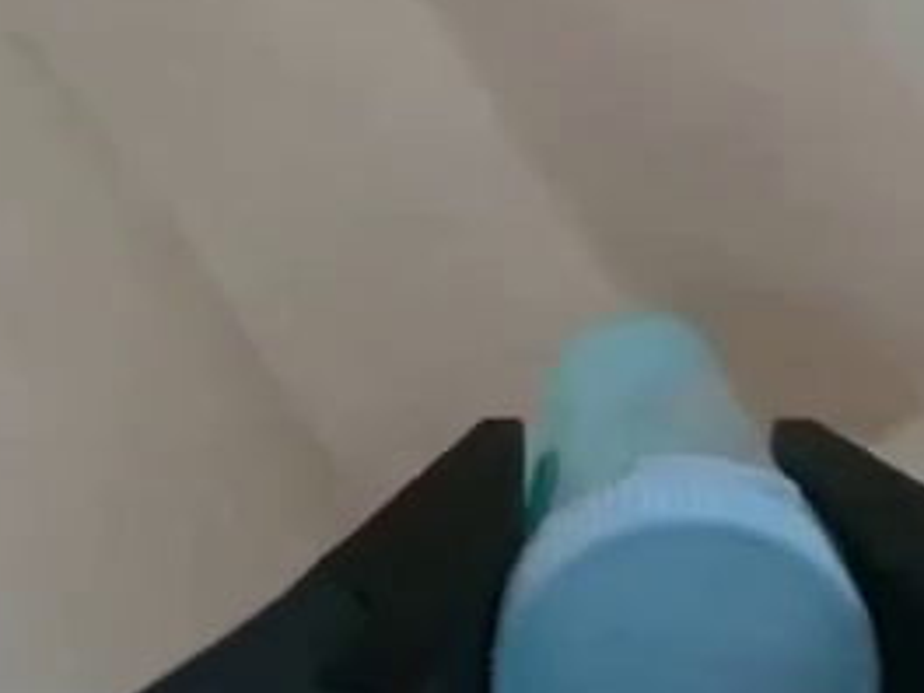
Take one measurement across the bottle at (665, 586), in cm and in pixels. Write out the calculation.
Real size ≈ 2.3 cm
Endpoints: (509, 586), (852, 586)
Size in pixels = 852 − 509 = 343 px
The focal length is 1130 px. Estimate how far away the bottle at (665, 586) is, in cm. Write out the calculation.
Depth = focal length × real size ÷ size in pixels = 1130 × 2.3 ÷ 343 = 7.6 cm
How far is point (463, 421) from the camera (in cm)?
15.8
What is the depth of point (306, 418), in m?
0.158
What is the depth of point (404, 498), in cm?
8.2
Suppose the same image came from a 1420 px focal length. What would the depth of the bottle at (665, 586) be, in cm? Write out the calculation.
Depth = focal length × real size ÷ size in pixels = 1420 × 2.3 ÷ 343 = 9.5 cm
